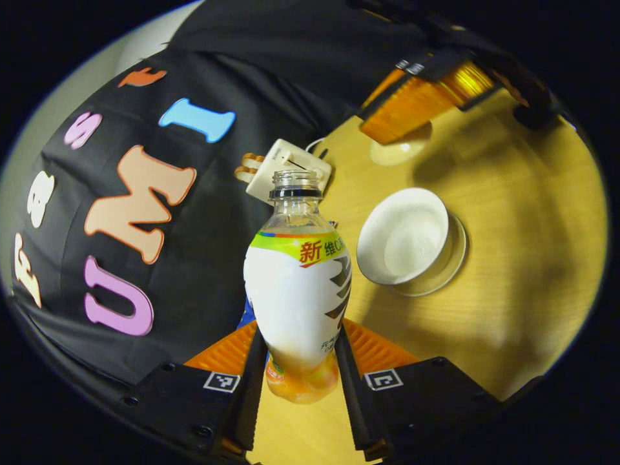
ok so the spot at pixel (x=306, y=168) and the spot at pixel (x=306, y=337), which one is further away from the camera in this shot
the spot at pixel (x=306, y=168)

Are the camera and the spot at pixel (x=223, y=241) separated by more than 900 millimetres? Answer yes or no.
no

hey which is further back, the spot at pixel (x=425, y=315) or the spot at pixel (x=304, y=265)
the spot at pixel (x=425, y=315)

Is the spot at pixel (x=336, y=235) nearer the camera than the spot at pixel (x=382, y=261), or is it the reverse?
the spot at pixel (x=336, y=235)

